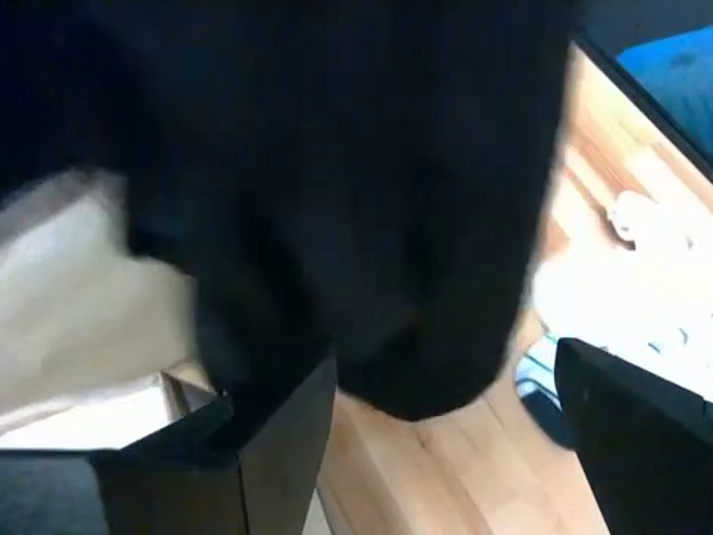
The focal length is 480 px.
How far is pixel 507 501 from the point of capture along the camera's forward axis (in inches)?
12.04

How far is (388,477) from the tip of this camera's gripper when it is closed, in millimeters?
243

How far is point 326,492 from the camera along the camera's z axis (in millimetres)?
318

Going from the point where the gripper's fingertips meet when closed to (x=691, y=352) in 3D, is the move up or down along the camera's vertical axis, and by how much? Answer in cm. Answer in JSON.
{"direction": "down", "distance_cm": 4.3}

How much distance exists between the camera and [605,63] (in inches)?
17.34

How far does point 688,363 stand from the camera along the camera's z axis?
1.065ft

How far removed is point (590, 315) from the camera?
34.9cm

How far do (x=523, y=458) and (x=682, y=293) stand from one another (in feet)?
0.59

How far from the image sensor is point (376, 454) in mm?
325

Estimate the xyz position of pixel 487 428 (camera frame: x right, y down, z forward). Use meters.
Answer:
(0.092, 0.112, 0.325)

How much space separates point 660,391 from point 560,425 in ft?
0.89

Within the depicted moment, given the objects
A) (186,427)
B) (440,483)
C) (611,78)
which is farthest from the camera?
(611,78)

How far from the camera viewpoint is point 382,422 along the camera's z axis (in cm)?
33.3

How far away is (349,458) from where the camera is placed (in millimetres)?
326

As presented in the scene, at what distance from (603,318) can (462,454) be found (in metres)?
0.15

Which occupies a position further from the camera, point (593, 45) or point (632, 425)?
point (593, 45)

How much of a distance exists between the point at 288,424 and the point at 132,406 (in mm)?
309

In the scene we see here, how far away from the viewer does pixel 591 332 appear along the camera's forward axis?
342 millimetres

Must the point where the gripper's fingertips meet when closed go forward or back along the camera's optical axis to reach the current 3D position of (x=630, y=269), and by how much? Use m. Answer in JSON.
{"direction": "forward", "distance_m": 0.253}

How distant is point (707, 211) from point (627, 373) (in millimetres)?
388

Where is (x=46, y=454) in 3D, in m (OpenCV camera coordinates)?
(-0.023, 0.014, 0.037)

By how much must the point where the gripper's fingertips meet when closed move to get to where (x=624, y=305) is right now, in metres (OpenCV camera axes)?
(0.185, 0.009, 0.242)

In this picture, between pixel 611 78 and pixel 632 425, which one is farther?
pixel 611 78

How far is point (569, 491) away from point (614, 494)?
271 mm

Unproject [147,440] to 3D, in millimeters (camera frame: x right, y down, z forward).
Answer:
(-27, 22, 65)

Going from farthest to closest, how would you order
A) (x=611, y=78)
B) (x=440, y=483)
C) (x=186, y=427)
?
1. (x=611, y=78)
2. (x=440, y=483)
3. (x=186, y=427)

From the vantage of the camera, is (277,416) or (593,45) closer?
(277,416)
